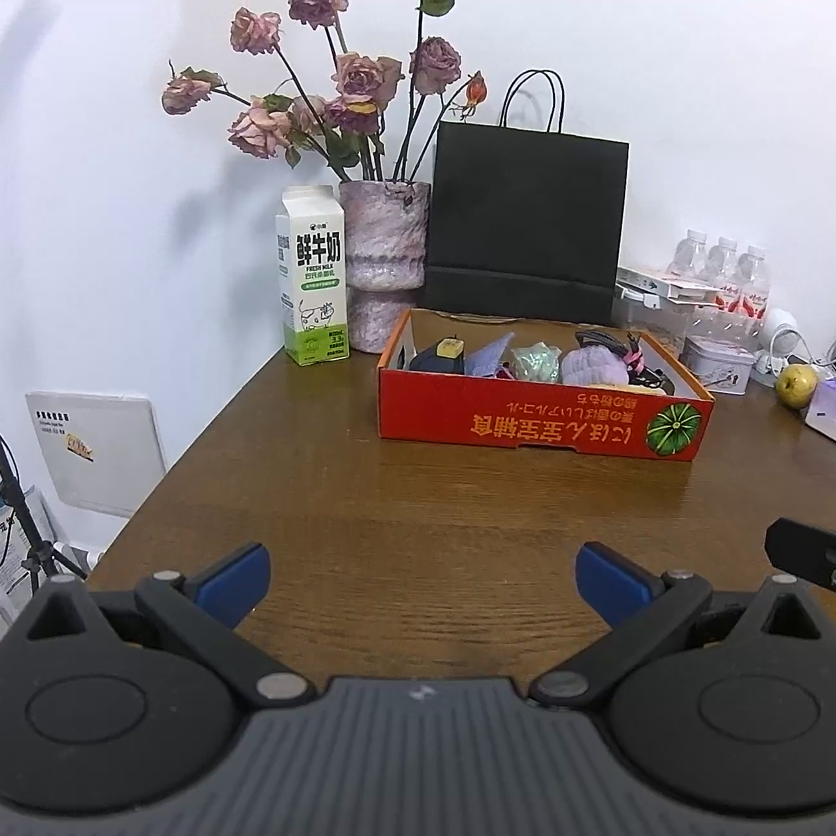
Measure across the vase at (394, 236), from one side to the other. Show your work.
Real size ≈ 10.5 cm
Edges: (345, 236), (426, 236)
Apparent size = 426 - 345 = 81 px
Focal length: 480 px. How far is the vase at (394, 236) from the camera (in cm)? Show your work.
Distance = focal length * real size / apparent size = 480 * 10.5 / 81 = 62.2 cm
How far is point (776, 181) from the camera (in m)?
0.573
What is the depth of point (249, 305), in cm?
76.7
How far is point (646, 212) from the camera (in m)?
0.643
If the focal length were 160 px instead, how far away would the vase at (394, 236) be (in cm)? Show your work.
Distance = focal length * real size / apparent size = 160 * 10.5 / 81 = 20.7 cm
